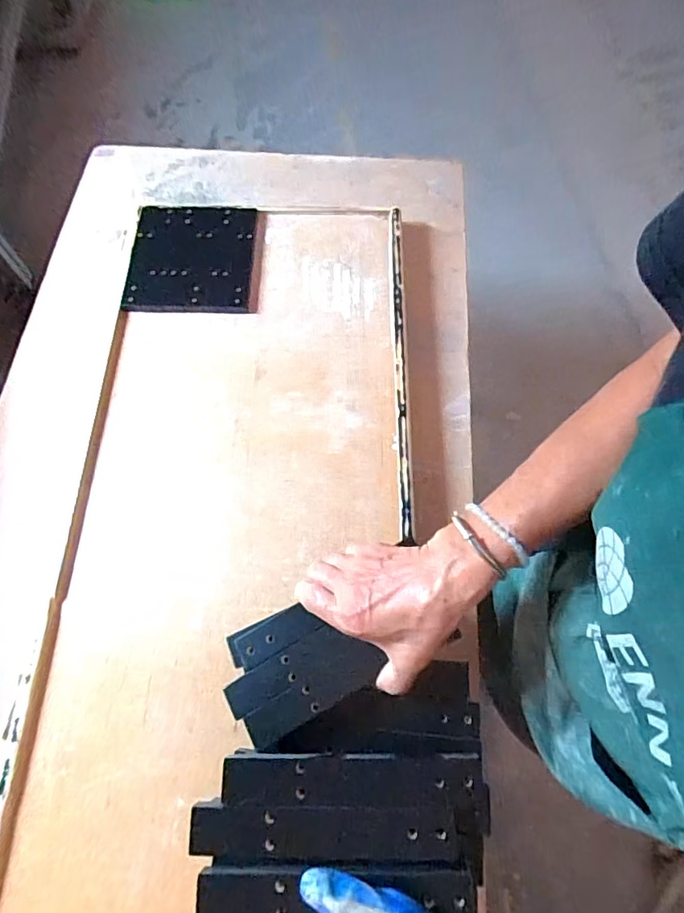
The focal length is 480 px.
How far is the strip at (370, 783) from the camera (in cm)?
34.1
